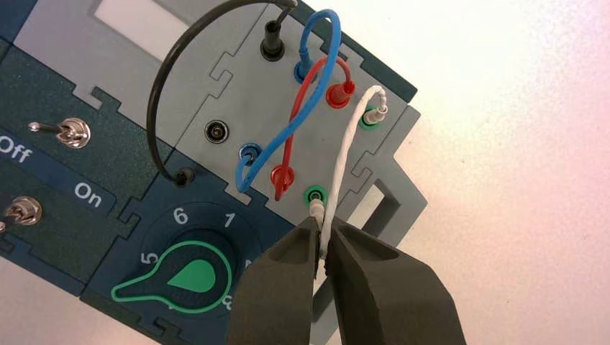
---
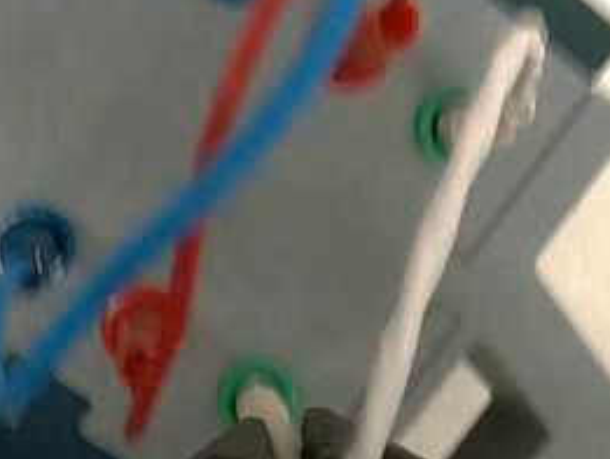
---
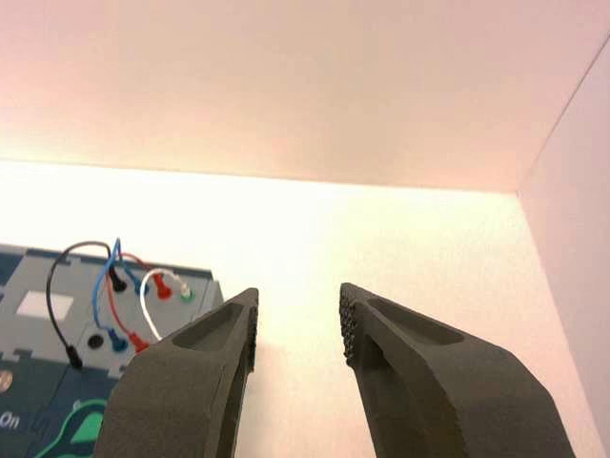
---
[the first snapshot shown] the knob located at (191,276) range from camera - 6.4in
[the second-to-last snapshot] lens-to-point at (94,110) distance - 6.3in
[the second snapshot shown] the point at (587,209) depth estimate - 10.6in
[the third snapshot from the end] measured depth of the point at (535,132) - 11.0in
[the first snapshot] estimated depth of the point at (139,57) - 6.6in
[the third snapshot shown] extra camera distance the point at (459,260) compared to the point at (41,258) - 4.6in
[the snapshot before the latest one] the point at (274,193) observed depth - 6.5in
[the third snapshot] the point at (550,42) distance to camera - 16.8in
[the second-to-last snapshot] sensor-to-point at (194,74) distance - 6.4in
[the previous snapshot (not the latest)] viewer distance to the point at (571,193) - 6.9in
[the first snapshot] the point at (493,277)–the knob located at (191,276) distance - 11.1in
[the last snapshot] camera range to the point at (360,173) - 22.5in
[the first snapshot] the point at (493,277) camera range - 11.6in
